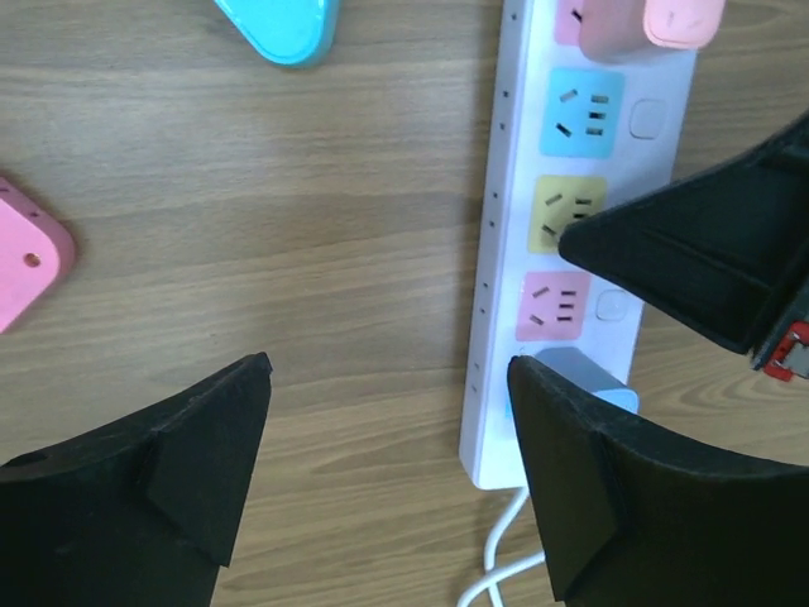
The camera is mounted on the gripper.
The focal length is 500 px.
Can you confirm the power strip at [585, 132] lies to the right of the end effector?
Yes.
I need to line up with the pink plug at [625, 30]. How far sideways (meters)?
Right 0.080 m.
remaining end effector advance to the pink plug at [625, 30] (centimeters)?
9.7 cm.
